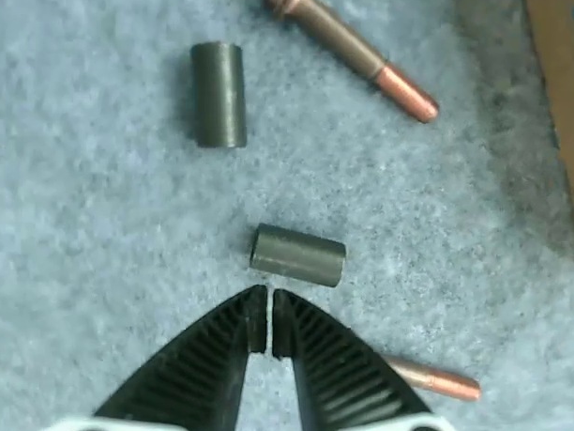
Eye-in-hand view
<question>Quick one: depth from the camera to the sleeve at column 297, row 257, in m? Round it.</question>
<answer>0.15 m</answer>
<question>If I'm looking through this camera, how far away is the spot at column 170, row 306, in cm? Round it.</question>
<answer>17 cm</answer>
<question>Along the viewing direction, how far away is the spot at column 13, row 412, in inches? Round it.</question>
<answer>7 in</answer>
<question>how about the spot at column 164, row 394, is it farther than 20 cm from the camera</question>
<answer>No</answer>
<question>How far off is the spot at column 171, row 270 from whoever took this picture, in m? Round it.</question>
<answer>0.17 m</answer>
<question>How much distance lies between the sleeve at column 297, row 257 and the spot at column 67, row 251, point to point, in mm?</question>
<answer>87 mm</answer>
